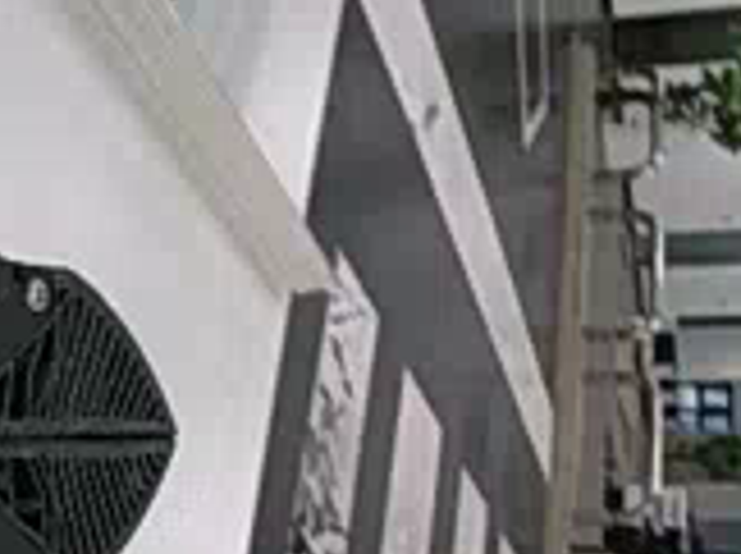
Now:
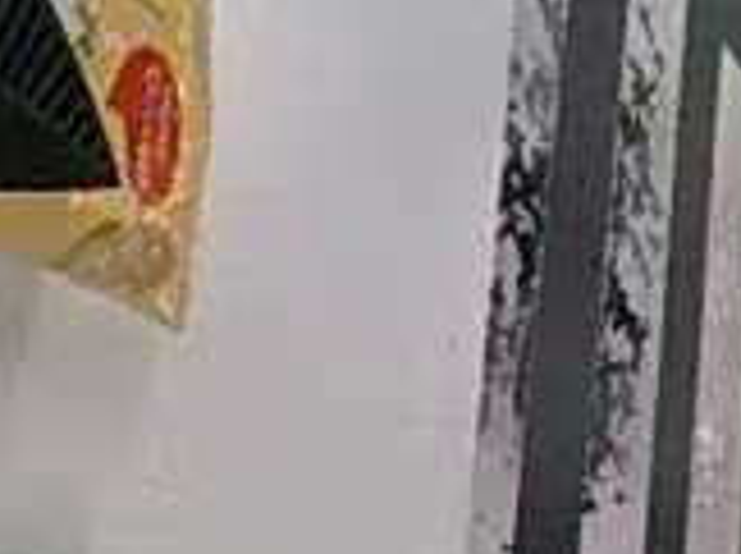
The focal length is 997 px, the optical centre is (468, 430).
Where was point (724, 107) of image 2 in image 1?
[404, 426]
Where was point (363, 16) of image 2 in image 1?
out of view
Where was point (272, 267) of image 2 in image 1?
out of view
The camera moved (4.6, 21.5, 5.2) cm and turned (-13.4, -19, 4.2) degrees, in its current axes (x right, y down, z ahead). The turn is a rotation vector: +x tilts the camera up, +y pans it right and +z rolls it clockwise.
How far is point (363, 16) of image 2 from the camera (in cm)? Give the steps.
Match in image 1: out of view, so can't triangulate
Depth ≈ 47.6 cm
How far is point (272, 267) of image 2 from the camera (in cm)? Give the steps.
Match in image 1: out of view, so can't triangulate
Depth ≈ 42.5 cm
